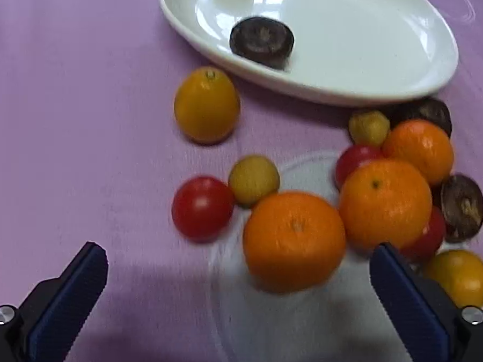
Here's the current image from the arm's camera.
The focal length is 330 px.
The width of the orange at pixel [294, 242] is 4 cm.
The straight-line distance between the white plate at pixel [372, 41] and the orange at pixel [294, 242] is 21 cm.
